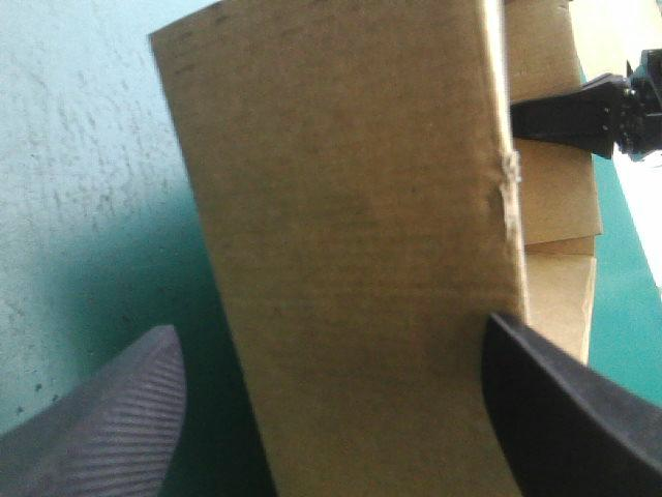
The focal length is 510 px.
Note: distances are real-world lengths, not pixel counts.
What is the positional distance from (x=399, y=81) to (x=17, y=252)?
262 mm

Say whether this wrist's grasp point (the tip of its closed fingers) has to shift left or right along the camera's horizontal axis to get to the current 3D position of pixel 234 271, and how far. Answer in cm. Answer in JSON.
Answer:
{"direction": "left", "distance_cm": 3.0}

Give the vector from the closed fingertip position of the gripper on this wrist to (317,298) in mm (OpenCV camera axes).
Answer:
(-4, -10, 23)

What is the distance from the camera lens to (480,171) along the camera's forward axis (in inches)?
4.47

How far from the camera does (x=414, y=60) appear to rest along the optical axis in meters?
0.114

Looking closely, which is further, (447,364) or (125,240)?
(125,240)

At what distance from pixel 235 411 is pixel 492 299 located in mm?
267

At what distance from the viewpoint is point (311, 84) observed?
12.6 centimetres

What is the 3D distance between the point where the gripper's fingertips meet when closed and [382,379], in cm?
2.6

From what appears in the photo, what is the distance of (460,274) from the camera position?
0.122m

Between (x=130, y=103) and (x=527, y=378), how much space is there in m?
0.329

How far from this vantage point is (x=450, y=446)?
0.135 meters

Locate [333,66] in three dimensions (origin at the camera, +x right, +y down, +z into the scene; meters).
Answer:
(0.002, -0.037, 0.122)

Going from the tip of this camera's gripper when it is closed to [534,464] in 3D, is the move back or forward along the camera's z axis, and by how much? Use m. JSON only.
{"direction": "back", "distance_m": 0.025}

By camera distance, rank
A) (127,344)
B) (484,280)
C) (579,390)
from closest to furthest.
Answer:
(579,390)
(484,280)
(127,344)

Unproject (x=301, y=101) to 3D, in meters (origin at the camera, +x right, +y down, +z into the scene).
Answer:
(-0.006, -0.030, 0.129)

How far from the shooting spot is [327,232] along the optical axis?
13.5 centimetres

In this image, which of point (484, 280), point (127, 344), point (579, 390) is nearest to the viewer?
point (579, 390)

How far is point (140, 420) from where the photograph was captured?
9.4cm

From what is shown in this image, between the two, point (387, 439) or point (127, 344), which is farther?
point (127, 344)

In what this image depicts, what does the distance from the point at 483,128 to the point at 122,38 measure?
326mm

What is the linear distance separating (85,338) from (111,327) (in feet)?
0.049

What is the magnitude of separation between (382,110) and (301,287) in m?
0.055

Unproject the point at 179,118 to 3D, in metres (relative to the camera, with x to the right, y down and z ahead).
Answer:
(-0.043, -0.030, 0.148)

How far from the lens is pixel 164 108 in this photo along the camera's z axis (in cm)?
36.8

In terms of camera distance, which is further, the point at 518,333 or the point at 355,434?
the point at 355,434

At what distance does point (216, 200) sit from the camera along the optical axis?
15.0cm
